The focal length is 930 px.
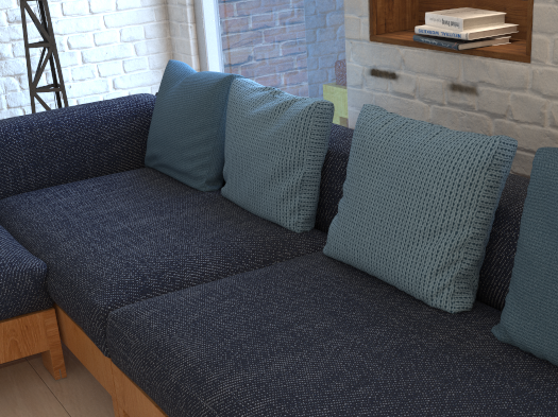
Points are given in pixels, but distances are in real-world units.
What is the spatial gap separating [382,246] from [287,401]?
1.93 ft

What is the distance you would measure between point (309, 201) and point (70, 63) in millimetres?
2143

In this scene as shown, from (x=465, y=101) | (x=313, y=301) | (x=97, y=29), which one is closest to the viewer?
(x=313, y=301)

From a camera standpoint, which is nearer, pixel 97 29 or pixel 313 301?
pixel 313 301

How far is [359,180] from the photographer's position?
2347 millimetres

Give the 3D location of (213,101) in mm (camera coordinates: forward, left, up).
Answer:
(3169, 223, 356)

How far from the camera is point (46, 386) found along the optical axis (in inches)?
110

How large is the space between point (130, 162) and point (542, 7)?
5.95 feet

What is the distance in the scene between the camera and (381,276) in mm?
2250

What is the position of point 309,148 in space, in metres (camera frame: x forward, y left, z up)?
(2.70, -0.09, 0.17)

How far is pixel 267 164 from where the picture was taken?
2.78 m

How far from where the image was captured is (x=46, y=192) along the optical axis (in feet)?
10.9

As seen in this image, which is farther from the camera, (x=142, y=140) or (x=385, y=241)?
(x=142, y=140)

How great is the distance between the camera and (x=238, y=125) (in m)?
2.95

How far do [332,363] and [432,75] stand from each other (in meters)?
1.12

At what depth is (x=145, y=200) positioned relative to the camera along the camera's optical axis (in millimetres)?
3145

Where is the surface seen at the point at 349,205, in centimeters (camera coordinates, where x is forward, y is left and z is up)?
(238, -18, 1)

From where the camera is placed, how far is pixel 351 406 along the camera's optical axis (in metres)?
1.72

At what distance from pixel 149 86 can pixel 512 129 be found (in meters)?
2.59

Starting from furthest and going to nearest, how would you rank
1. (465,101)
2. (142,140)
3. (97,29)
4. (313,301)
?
1. (97,29)
2. (142,140)
3. (465,101)
4. (313,301)

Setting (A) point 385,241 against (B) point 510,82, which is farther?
(B) point 510,82

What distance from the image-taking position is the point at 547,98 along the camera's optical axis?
2334 mm

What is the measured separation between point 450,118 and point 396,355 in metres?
0.98
